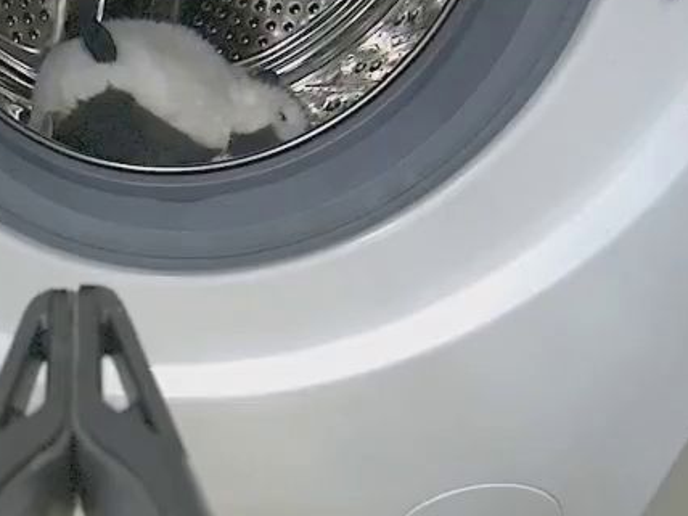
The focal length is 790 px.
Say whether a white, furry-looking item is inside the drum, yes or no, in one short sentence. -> Yes, a white, furry-looking item is inside the drum.
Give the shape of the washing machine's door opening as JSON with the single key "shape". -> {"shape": "round"}
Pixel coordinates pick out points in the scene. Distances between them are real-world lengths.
Distance of point [237, 10] relative to point [455, 53]? -> 9.7in.
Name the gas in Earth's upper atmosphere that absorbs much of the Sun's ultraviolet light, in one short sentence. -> Ozone absorbs much of the Sun's ultraviolet light.
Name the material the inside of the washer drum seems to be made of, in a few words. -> Shiny metal
depth check: point [71, 166] vs point [235, 82], which is farther -> Point [235, 82].
Is point [237, 10] at a shallower depth than point [454, 155]? Write 1 for yes and 0 for no. -> 0
How far does the camera sit from the plush @ [176, 106]? -> 20.6in.
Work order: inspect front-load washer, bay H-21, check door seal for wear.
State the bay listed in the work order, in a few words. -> Bay H-21
